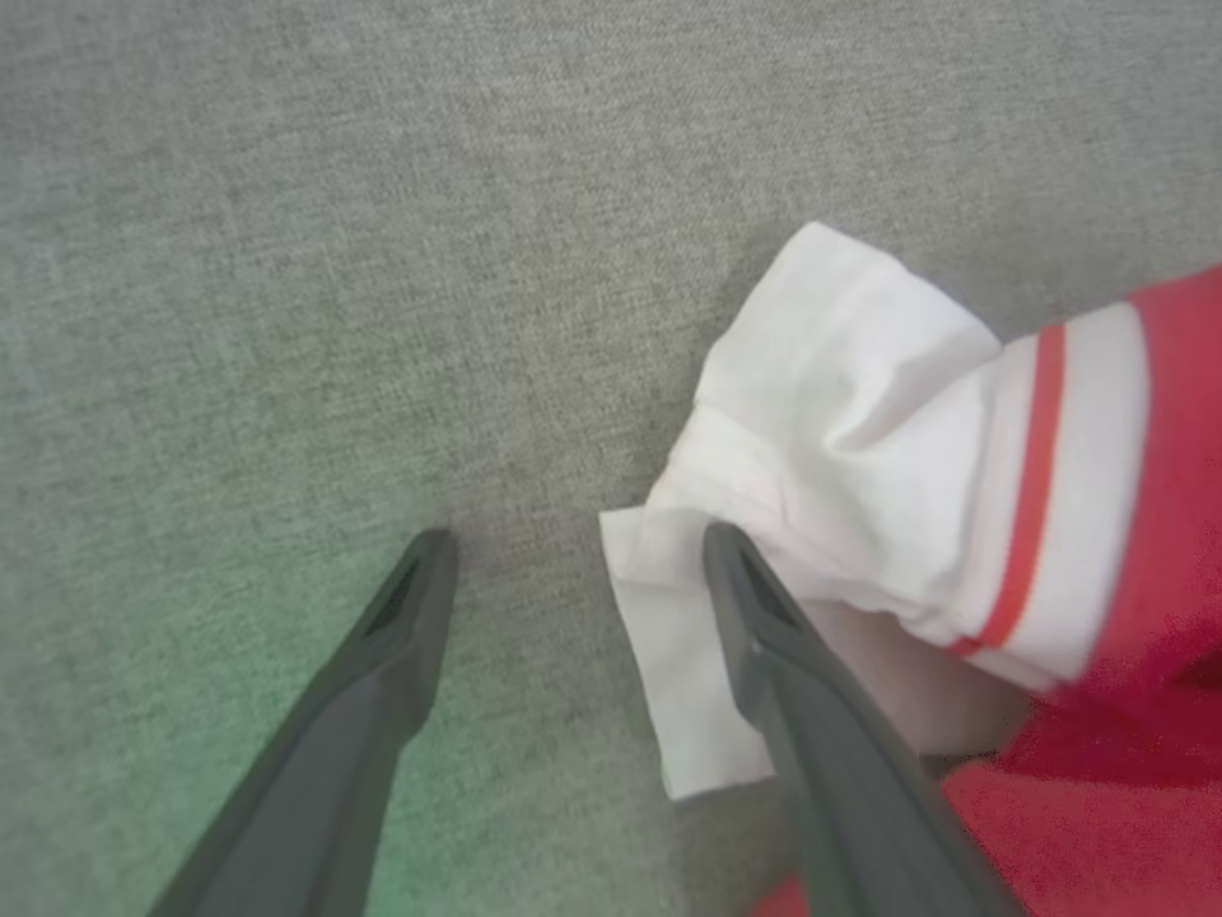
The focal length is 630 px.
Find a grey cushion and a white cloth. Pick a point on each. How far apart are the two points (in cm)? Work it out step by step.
Grey cushion: pixel (267, 275), depth ≈ 9.9 cm
White cloth: pixel (828, 454), depth ≈ 9.6 cm
Offset across the image ≈ 9.3 cm
Depth offset = 9.9 - 9.6 = 0.3 cm
Distance = √(offset across the image² + depth offset²) = √(9.3² + 0.3²) = 9.3 cm
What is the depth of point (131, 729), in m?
0.09
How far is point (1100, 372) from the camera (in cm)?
9.1
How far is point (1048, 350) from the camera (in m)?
0.10
